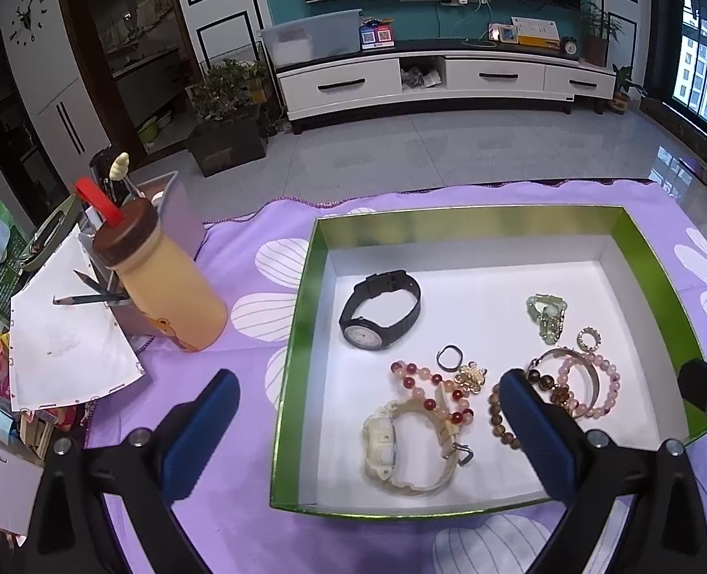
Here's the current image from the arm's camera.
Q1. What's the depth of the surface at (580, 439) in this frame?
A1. 2.4 inches.

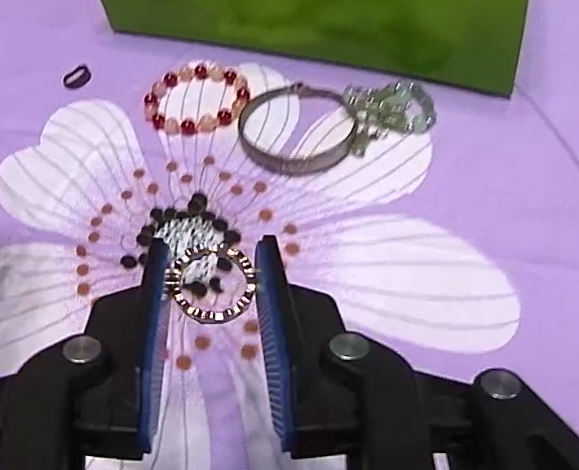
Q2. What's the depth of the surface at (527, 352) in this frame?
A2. 6.7 inches.

